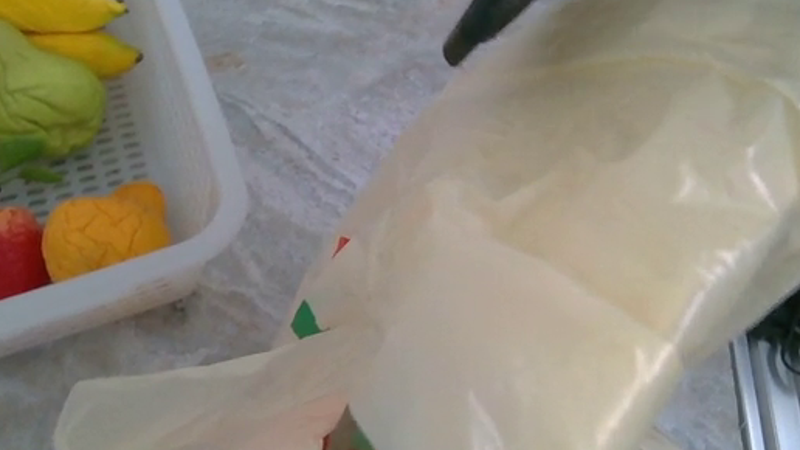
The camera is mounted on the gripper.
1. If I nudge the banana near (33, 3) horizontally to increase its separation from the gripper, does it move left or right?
left
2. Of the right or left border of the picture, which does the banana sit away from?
right
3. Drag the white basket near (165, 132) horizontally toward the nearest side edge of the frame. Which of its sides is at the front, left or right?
left
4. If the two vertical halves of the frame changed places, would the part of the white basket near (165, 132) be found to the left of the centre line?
no
